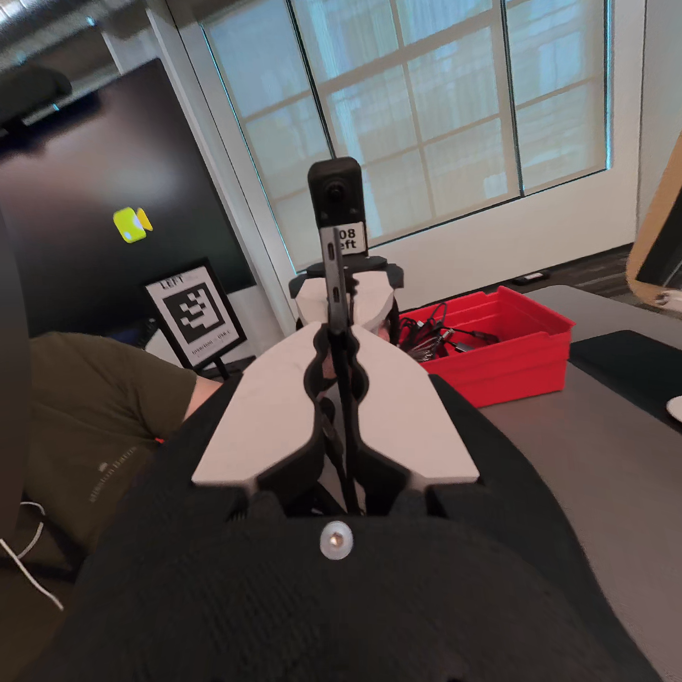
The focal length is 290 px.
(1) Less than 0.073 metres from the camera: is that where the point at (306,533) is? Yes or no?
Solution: Yes.
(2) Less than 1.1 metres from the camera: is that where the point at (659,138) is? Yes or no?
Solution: No.
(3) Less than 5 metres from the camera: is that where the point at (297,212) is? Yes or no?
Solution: Yes.
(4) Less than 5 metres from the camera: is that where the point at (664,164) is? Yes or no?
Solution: Yes.
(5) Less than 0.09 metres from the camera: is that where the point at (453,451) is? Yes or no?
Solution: Yes.
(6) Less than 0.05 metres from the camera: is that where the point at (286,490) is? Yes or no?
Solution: No.
